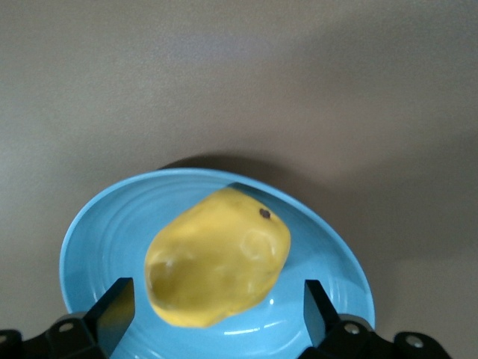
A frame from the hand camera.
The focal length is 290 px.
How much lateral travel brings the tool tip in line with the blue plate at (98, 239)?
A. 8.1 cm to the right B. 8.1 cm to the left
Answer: B.
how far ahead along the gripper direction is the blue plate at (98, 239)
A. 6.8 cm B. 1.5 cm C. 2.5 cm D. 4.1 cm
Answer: C.
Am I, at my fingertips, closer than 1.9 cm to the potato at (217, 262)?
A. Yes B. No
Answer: B.
